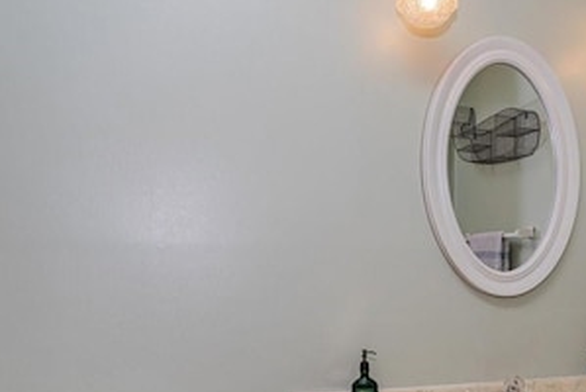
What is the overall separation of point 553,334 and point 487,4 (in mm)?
1032

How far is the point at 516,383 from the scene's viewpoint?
1.67 meters

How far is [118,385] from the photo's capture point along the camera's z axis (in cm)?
156

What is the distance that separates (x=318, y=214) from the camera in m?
1.70

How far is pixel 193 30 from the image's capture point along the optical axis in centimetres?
171

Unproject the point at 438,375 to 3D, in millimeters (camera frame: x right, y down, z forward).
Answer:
(420, 522, 1710)

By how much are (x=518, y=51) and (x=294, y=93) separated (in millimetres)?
708

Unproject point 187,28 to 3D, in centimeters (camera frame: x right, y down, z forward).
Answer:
(-25, -41, 171)

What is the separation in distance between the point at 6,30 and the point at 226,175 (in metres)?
0.58

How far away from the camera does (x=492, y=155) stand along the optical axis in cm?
182

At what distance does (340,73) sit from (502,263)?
2.39 feet

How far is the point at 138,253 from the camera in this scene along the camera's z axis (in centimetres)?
161

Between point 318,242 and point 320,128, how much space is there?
0.31 metres

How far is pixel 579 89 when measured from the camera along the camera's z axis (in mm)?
1910

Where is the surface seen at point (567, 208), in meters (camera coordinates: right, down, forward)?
(0.86, 0.03, 1.83)

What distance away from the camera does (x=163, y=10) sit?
5.59 feet

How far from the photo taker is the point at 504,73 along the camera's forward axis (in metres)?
1.86

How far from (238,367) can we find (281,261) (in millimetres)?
297
